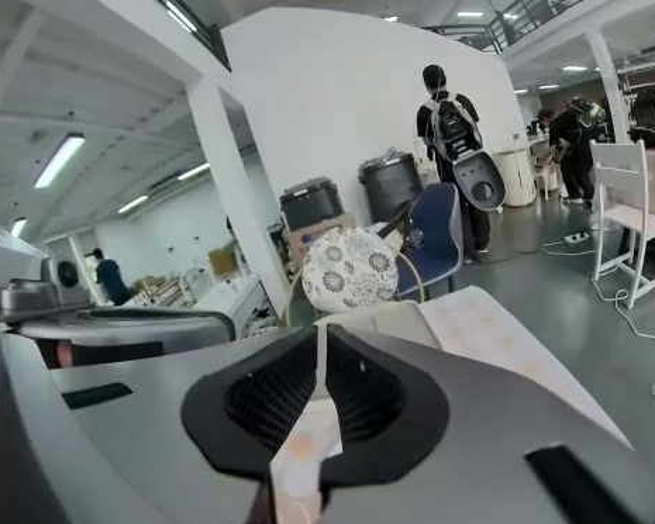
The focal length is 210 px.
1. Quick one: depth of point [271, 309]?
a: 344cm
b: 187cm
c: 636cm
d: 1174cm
b
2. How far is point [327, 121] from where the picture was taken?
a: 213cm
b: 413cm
a
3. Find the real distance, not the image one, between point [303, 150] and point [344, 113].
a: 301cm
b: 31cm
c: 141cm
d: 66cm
d
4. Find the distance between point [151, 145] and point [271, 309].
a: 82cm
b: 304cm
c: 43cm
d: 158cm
b
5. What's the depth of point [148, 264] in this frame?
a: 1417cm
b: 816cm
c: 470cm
c
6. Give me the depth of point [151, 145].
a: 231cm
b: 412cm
a
